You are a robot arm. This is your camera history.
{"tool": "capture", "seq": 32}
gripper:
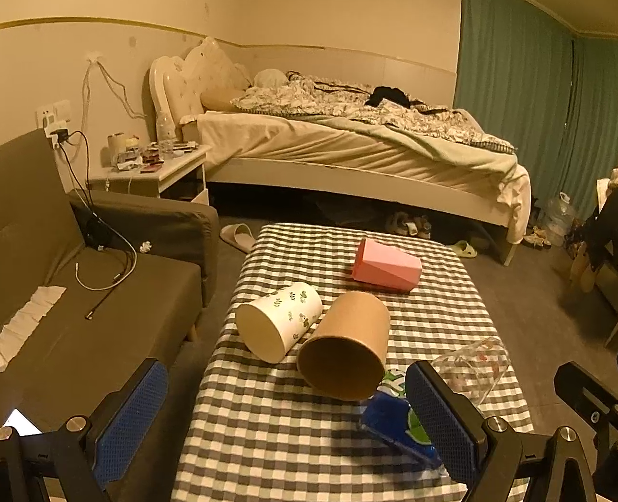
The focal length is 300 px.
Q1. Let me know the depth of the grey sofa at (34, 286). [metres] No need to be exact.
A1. 0.6 m

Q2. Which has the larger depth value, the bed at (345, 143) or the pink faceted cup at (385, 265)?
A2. the bed

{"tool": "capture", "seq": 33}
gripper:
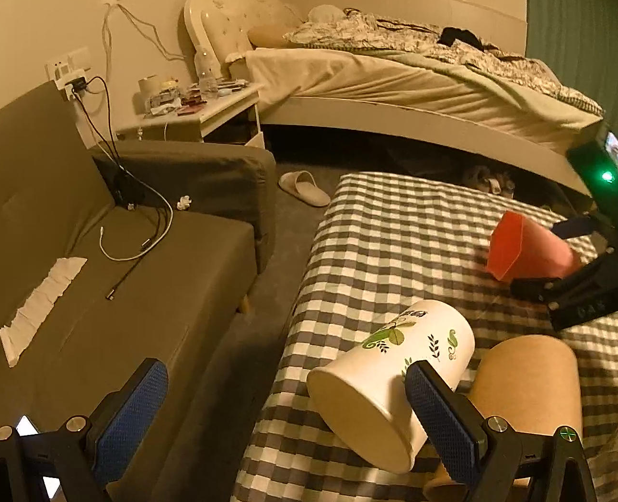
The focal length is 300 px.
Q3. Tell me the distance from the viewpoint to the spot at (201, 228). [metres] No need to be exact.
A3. 0.6 m

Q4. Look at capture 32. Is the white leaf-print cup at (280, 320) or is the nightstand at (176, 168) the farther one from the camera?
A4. the nightstand

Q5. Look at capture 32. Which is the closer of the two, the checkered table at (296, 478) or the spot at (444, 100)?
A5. the checkered table at (296, 478)

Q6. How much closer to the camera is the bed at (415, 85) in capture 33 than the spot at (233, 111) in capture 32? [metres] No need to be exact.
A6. 0.5 m

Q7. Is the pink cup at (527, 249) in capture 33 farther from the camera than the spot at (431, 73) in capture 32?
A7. no

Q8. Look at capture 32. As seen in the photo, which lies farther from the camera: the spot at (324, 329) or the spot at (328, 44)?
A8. the spot at (328, 44)

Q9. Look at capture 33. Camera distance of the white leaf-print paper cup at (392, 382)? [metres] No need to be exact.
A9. 0.1 m

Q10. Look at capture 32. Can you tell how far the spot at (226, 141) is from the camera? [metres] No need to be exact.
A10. 1.4 m

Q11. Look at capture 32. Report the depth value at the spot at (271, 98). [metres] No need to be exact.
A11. 1.5 m

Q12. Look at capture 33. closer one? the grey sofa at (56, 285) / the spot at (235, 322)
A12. the grey sofa at (56, 285)

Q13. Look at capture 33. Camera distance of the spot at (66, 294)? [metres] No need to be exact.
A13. 0.5 m

